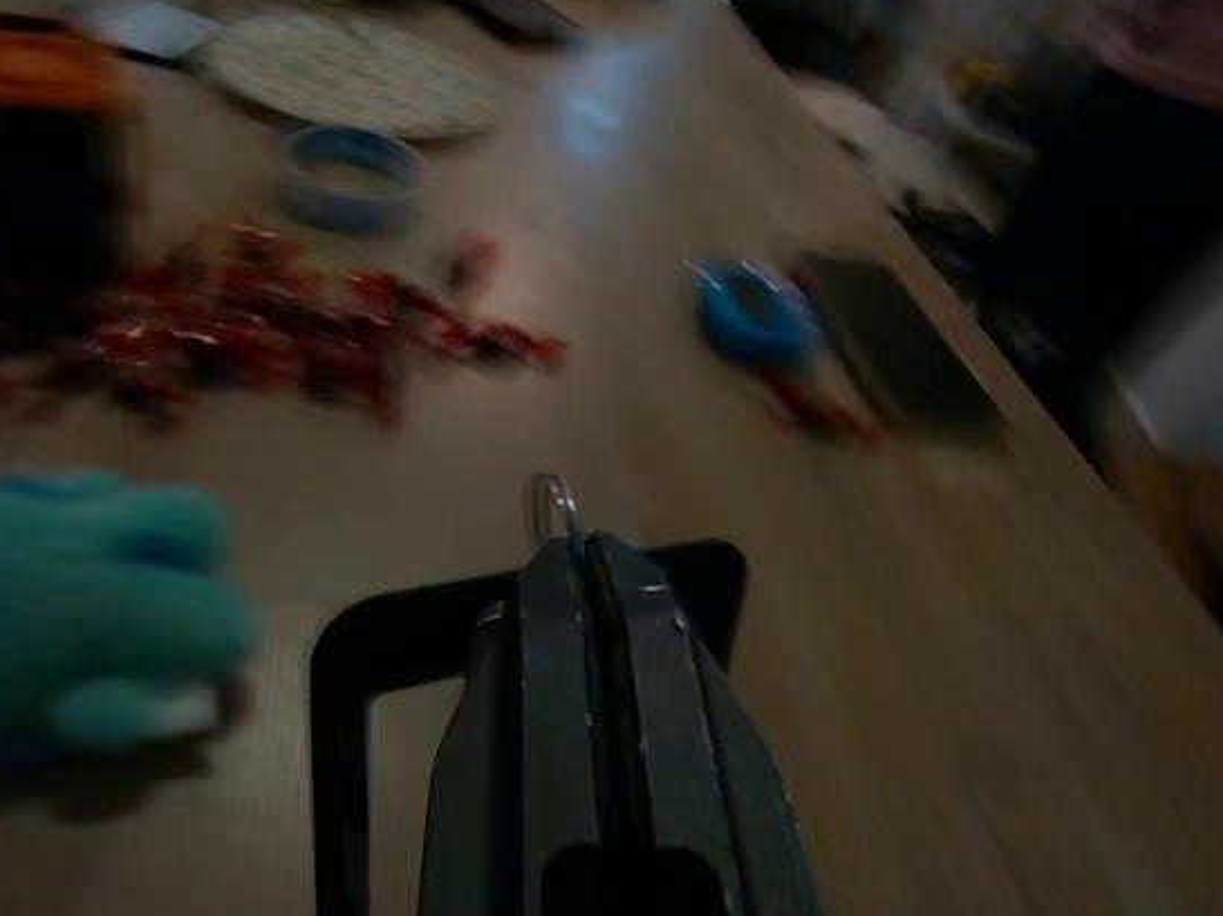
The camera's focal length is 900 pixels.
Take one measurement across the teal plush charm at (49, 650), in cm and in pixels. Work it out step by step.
Actual size ≈ 8.0 cm
Edges: (49, 473), (49, 753)
Apparent size = 753 - 473 = 280 px
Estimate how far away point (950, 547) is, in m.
0.399
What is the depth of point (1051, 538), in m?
0.422
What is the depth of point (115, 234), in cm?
36.8
